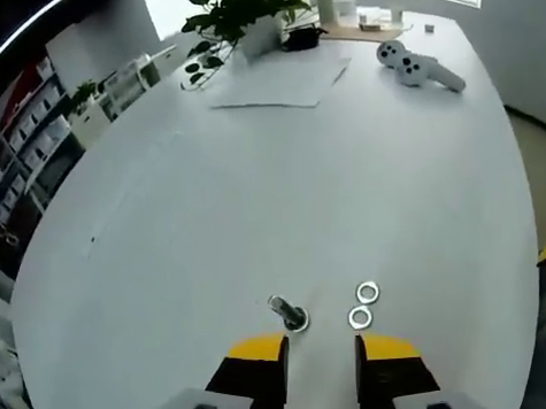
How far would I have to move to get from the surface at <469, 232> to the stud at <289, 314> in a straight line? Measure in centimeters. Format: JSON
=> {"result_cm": 17.8}
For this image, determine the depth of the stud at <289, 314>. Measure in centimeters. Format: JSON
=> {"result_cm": 14.8}
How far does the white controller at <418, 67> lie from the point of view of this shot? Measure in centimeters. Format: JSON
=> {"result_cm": 32.1}
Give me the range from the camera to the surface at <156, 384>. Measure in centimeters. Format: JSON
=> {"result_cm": 17.0}
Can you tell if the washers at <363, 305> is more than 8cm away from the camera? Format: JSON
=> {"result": true}
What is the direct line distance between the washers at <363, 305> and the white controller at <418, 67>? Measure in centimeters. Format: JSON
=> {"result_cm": 40.1}
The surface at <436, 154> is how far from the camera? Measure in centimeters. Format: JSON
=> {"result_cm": 23.5}
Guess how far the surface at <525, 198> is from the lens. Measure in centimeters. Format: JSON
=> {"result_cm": 16.1}
